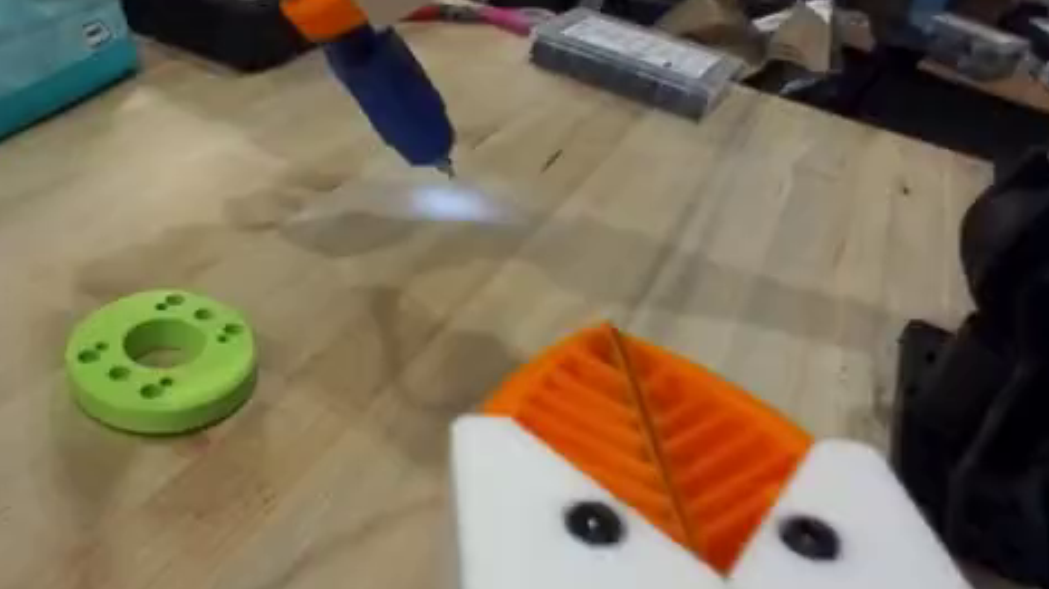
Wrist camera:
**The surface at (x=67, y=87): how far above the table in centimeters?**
1.5 cm

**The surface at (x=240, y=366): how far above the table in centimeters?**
2.1 cm

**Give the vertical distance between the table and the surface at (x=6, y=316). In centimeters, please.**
0.0 cm

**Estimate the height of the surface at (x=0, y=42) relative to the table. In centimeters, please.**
5.7 cm

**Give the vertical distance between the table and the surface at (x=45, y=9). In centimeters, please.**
6.6 cm

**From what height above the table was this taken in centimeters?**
28.2 cm

